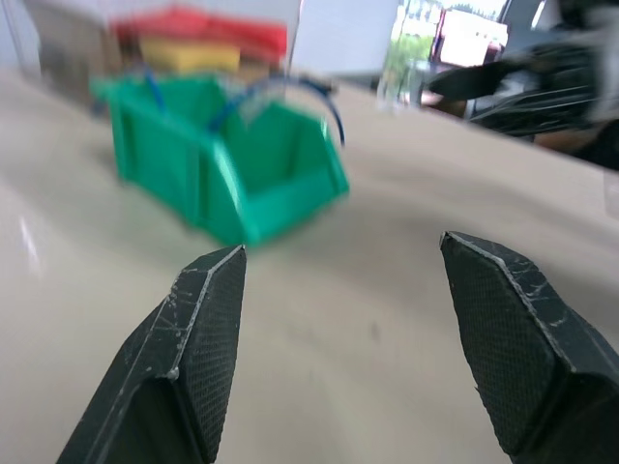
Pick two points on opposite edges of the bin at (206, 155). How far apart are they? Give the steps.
Actual size ~ 17.5 cm
Endpoints: (111, 120), (331, 202)
Size in pixels = sqrt((331 - 111)**2 + (202 - 120)**2) = 235 px
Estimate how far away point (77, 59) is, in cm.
41.8
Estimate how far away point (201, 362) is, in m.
0.065
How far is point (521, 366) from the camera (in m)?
0.064
